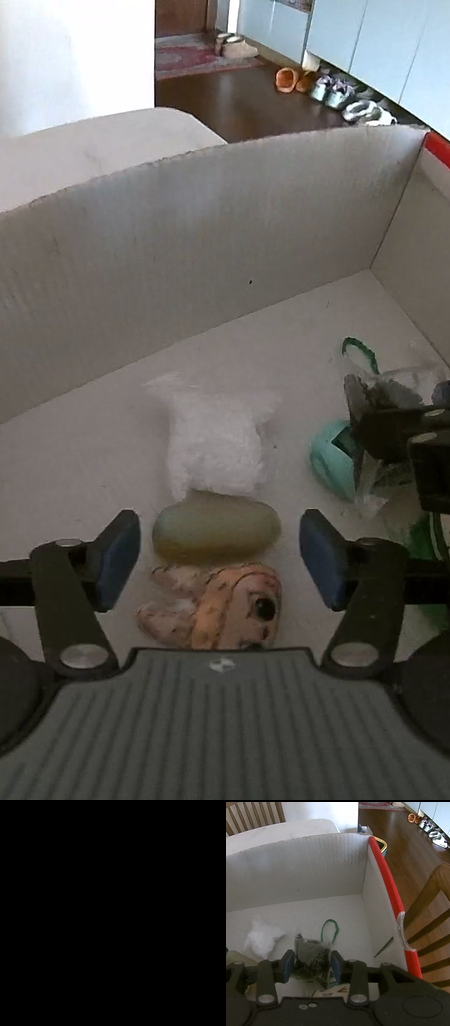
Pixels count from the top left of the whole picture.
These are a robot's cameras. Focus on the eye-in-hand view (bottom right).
Operator: Looking at this photo, what's the depth of the thin stick @ [384, 947]?
Robot: approximately 15.0 centimetres
Operator: Tell me the distance from the viewpoint to the table @ [288, 830].
Robot: approximately 33.3 centimetres
Operator: Between the spot at [411, 1017] and the spot at [442, 870], which is at greater depth?
Robot: the spot at [442, 870]
